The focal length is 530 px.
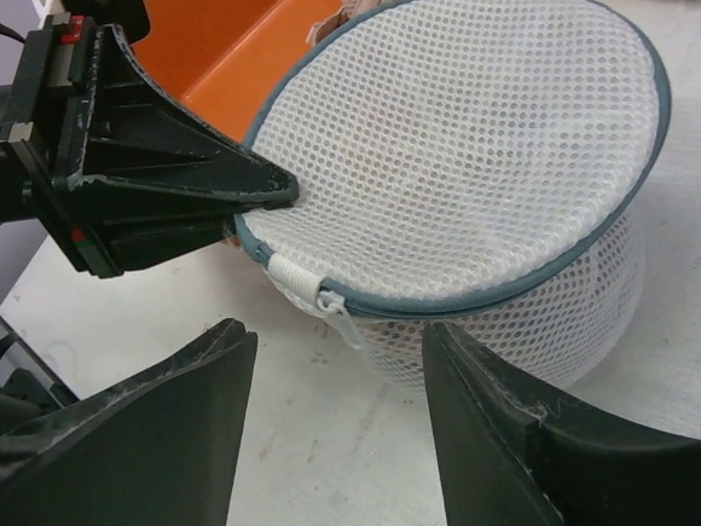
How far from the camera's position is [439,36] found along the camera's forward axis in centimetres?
22.9

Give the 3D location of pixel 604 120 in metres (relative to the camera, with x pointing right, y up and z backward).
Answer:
(0.085, 0.048, -0.175)

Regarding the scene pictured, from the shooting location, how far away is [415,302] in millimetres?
166

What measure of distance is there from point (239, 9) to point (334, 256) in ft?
1.65

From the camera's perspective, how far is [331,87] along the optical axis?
0.23 metres

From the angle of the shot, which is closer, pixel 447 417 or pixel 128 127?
pixel 447 417

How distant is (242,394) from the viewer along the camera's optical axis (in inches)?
5.43

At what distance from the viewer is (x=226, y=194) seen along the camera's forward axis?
0.650 ft

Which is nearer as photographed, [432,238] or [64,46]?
[432,238]

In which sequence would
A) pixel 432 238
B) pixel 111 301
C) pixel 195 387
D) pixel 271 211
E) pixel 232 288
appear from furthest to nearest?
1. pixel 111 301
2. pixel 232 288
3. pixel 271 211
4. pixel 432 238
5. pixel 195 387

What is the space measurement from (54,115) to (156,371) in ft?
0.49

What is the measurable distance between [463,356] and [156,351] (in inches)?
14.78

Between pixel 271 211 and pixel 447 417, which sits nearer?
pixel 447 417

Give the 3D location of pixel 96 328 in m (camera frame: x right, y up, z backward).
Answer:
(-0.242, -0.062, -0.495)

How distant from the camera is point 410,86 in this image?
22.4cm

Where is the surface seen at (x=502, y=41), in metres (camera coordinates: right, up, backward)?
(0.062, 0.091, -0.215)

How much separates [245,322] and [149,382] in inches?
11.88

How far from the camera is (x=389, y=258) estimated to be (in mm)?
179

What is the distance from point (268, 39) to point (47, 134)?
0.43m

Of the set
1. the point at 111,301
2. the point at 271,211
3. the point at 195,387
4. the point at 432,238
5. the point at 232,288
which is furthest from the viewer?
the point at 111,301

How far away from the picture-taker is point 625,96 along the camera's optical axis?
0.17 m

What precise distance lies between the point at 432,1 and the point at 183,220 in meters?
0.15

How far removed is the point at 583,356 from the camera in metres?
0.20
